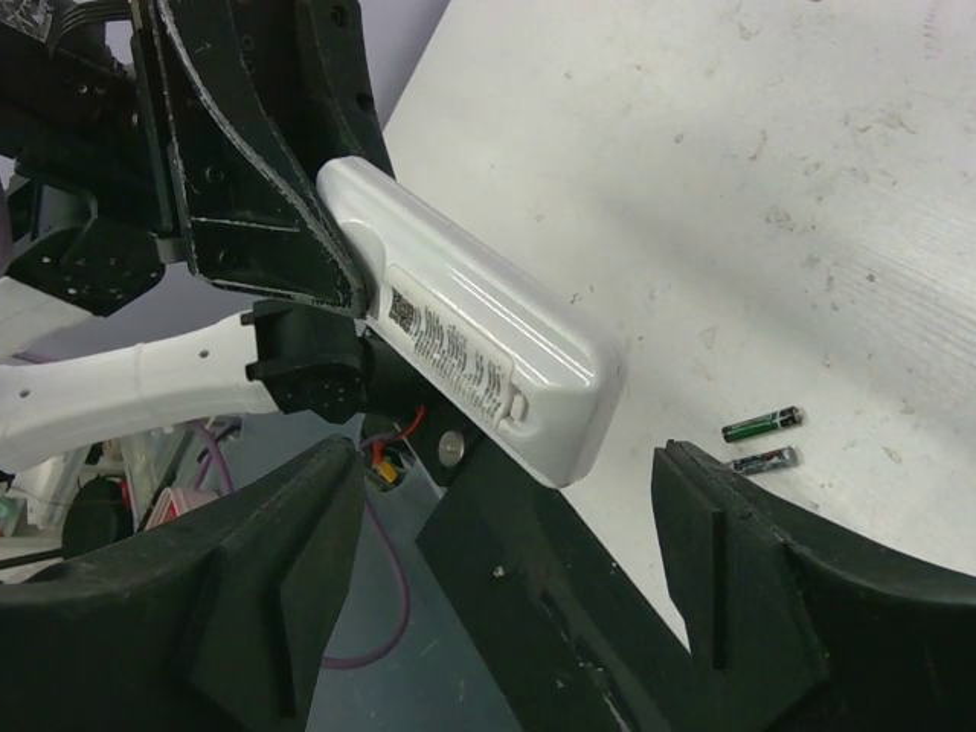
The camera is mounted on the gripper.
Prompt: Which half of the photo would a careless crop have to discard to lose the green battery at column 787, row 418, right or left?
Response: right

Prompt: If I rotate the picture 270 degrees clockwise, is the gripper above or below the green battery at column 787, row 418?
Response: below

